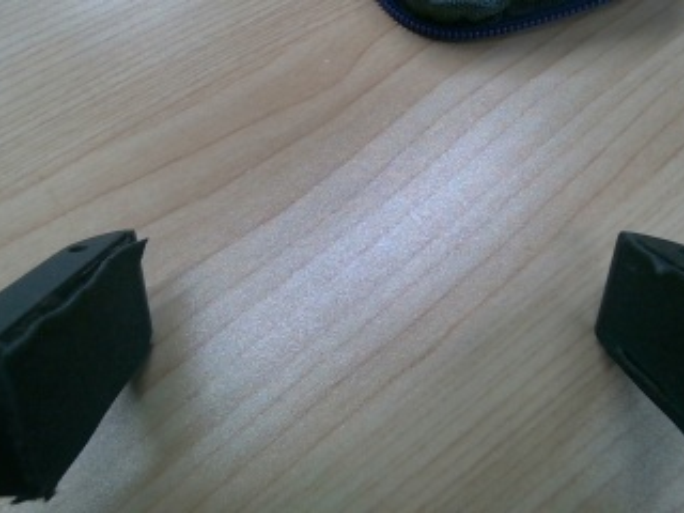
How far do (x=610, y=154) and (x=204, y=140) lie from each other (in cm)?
10.2

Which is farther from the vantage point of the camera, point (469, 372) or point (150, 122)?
point (150, 122)

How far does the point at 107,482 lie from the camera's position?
0.09 metres

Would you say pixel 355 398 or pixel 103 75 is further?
pixel 103 75

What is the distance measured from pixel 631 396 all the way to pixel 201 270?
9.4cm

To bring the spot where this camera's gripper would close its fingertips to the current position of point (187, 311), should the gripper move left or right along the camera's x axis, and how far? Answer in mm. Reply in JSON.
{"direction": "left", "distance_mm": 44}

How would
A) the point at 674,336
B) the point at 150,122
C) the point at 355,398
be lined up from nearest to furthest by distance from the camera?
the point at 674,336 < the point at 355,398 < the point at 150,122

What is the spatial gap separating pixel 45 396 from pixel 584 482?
0.09 meters

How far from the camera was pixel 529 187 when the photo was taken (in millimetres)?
111

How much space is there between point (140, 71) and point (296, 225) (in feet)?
0.21

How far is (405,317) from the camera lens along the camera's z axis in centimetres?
9.9

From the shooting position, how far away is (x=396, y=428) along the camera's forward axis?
0.09 m

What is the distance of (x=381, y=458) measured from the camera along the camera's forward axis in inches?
3.49

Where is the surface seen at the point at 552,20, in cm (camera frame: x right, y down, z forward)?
(6.0, -6.8, 13.2)

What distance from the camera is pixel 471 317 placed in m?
0.10

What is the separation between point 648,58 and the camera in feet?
0.42

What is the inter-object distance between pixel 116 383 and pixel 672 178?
0.13m

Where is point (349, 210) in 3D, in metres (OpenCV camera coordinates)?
(0.002, -0.011, 0.109)

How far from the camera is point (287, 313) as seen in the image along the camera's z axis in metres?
0.10

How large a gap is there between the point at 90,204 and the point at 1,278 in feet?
0.08

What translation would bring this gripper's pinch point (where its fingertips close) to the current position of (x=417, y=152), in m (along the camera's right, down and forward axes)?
(0.008, -0.028, 0.003)

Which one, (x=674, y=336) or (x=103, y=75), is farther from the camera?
(x=103, y=75)

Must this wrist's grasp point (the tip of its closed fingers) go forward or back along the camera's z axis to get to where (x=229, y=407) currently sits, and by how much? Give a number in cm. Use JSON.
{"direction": "back", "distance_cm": 1.9}

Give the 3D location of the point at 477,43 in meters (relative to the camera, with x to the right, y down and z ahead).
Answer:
(0.038, -0.059, 0.129)

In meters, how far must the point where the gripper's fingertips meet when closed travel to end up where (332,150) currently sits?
0.03

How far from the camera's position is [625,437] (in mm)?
90

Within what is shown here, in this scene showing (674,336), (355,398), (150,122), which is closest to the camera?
(674,336)
